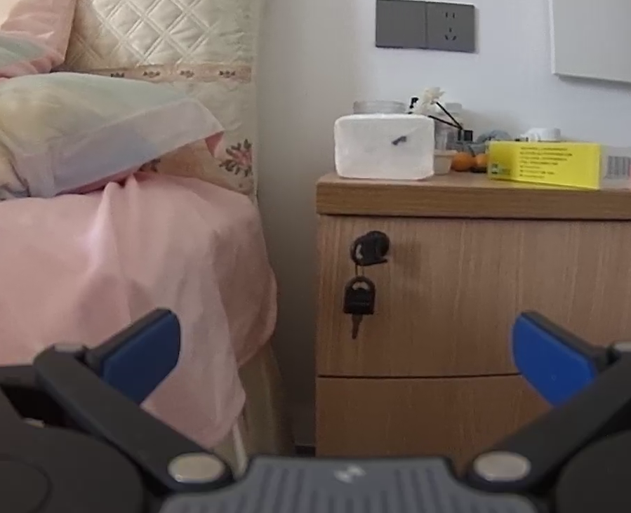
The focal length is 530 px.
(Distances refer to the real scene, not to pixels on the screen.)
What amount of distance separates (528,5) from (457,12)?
136 mm

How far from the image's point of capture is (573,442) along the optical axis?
0.065m

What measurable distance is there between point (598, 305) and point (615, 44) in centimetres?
61.6

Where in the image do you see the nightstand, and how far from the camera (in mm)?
[520,289], 433 mm

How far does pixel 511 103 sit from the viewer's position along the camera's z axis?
0.832m

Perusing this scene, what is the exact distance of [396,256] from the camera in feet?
1.423

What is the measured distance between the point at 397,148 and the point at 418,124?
2.9 centimetres

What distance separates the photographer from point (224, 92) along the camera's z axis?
0.720 m

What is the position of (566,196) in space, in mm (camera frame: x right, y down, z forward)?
(213, -47, 404)

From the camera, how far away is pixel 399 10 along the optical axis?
809 mm

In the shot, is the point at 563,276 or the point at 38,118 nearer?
the point at 38,118

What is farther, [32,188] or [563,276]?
[563,276]

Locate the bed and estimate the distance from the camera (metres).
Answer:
(8, 275), 0.211 metres

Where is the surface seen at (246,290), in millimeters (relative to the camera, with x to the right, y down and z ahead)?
(-74, 37, 556)

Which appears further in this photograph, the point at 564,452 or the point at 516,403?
the point at 516,403

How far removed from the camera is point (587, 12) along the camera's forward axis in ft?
2.513

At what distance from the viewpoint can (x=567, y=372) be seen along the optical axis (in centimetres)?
10.1

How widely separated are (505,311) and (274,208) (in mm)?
520

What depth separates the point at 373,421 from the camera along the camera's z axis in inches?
18.29
